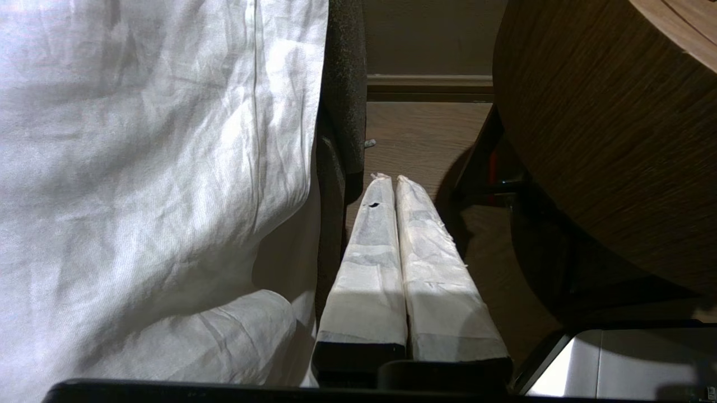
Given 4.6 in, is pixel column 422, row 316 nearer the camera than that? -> Yes.
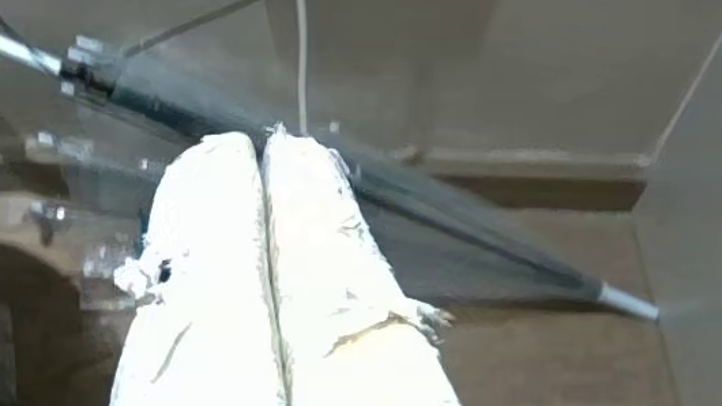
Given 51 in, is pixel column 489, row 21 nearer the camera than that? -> Yes.
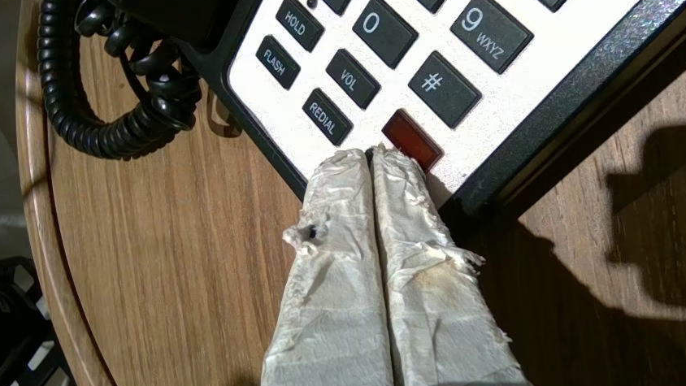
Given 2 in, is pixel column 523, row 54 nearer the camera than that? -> No.
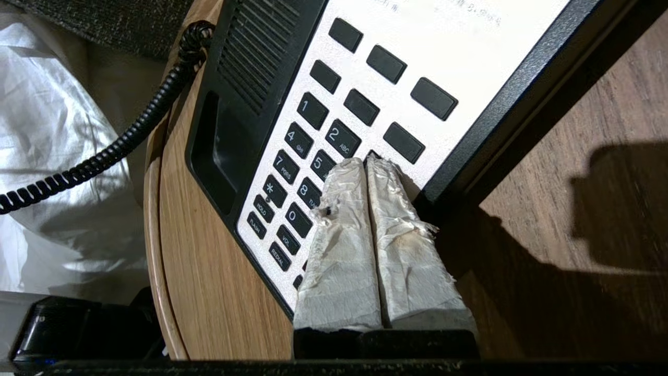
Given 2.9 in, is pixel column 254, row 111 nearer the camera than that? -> No.
